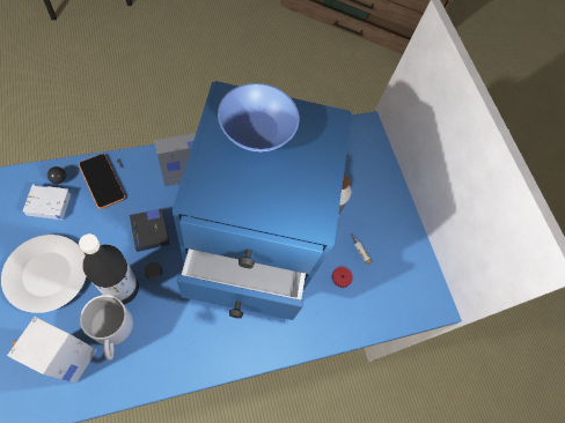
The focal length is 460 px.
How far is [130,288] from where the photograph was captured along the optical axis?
98.2cm

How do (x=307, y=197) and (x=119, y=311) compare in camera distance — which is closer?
(x=307, y=197)

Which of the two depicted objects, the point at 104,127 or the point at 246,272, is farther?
the point at 104,127

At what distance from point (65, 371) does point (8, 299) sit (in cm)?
24.7

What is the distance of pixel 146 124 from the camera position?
2.134m

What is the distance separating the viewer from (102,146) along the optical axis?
6.757ft

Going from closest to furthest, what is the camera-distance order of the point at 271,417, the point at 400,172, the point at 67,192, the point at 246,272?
the point at 246,272, the point at 67,192, the point at 400,172, the point at 271,417

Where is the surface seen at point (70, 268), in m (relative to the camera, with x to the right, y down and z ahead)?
(-0.482, 0.130, 1.051)

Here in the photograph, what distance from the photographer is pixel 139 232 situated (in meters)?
1.081

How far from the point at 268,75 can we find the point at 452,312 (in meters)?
1.603

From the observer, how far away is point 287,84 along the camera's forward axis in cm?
233.0

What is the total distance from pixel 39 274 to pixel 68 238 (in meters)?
0.098

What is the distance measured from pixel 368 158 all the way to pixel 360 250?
278 mm

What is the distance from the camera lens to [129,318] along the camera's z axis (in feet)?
3.215

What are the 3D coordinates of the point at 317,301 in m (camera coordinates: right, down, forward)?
(0.084, 0.211, 1.097)

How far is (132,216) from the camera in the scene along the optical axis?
1.095 m

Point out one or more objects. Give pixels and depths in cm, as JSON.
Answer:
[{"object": "plate", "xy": [43, 273], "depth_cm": 104.0}, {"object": "gear", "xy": [342, 276], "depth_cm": 112.8}, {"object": "bottle", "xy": [108, 269], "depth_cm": 85.4}, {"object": "box", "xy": [148, 230], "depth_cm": 108.6}]

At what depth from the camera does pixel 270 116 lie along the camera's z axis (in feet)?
2.600
